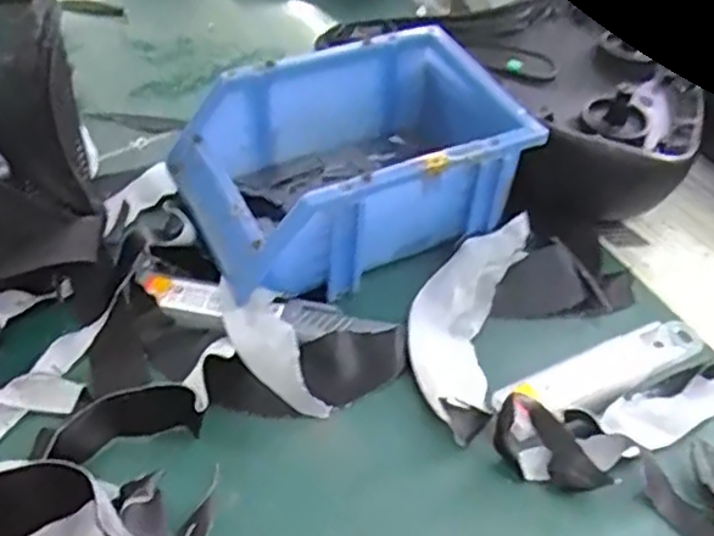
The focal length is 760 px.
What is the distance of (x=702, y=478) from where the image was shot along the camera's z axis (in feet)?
1.149

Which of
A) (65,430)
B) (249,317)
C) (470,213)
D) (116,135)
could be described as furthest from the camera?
(116,135)

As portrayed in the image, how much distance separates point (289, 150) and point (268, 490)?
0.721 feet

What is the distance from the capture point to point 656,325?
1.354 ft

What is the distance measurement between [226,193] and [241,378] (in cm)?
10.0

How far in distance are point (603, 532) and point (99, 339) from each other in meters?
0.258

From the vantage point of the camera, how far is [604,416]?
368mm

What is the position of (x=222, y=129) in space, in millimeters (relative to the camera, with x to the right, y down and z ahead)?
(-78, -80, 441)

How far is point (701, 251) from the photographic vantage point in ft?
1.512

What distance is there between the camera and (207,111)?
434 millimetres

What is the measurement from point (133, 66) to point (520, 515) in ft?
1.515

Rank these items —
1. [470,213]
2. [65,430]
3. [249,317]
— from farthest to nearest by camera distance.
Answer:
1. [470,213]
2. [249,317]
3. [65,430]

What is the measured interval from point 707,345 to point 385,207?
0.625 ft

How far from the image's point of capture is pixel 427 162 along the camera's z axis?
38.3 cm

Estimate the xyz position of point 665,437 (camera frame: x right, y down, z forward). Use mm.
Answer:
(149, 82, 366)

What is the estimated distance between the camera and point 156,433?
0.358 m

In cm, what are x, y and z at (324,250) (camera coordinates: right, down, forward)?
(-1.7, -0.9, 39.3)

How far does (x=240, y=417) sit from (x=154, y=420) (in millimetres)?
40

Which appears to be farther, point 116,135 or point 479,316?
point 116,135

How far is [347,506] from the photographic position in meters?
0.347

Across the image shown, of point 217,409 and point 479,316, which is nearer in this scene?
point 217,409

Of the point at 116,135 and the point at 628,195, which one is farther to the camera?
the point at 116,135

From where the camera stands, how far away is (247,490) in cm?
34.2
